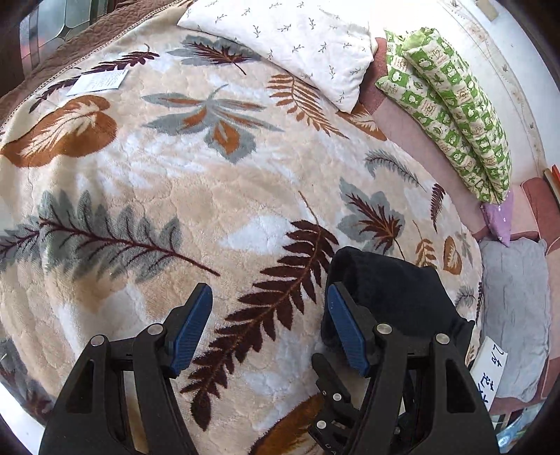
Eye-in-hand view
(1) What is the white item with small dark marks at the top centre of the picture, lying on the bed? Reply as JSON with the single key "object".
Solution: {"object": "pillow"}
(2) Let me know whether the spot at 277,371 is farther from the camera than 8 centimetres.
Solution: Yes
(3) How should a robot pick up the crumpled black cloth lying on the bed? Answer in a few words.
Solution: Pinch a fold and lift
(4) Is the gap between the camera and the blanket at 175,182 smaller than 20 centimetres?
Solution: Yes
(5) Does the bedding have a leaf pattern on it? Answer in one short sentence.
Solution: Yes, the bedding is printed with leaves.
